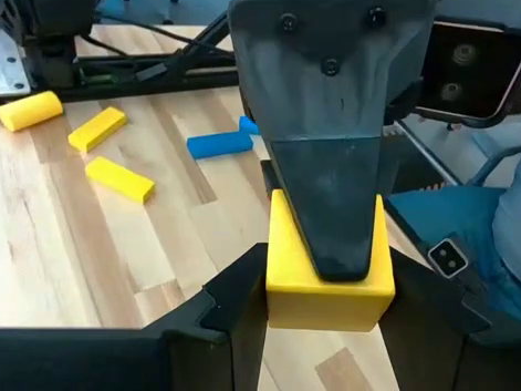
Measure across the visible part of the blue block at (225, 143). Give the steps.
True size ~ 9.2 cm
Opposite edges: (188, 149), (250, 139)
Size in pixels = sqrt((250 - 188)**2 + (149 - 139)**2) = 63 px
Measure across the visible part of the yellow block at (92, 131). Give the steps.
True size ~ 7.6 cm
Opposite edges: (73, 146), (119, 112)
Size in pixels = sqrt((119 - 73)**2 + (146 - 112)**2) = 57 px
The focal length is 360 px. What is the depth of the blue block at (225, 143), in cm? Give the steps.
Depth = focal length * true size / size in pixels = 360 * 9.2 / 63 = 52.6 cm
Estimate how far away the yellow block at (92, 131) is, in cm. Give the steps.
Depth = focal length * true size / size in pixels = 360 * 7.6 / 57 = 48.0 cm
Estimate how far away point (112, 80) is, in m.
0.51
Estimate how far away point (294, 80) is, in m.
0.10
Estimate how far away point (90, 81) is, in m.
0.49
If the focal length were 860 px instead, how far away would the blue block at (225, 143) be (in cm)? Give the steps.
Depth = focal length * true size / size in pixels = 860 * 9.2 / 63 = 125.6 cm
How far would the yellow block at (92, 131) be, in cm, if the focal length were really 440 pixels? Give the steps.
Depth = focal length * true size / size in pixels = 440 * 7.6 / 57 = 58.7 cm
